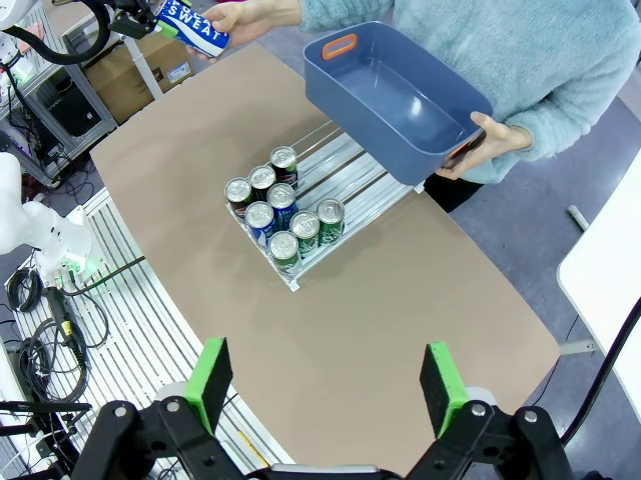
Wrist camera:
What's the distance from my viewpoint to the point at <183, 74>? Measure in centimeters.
194.8
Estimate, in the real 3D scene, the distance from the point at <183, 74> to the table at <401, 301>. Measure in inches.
78.2
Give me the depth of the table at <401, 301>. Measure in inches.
28.5
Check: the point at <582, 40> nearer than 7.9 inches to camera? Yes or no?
no
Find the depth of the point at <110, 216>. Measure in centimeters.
93.8
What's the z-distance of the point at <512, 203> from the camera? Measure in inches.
70.6
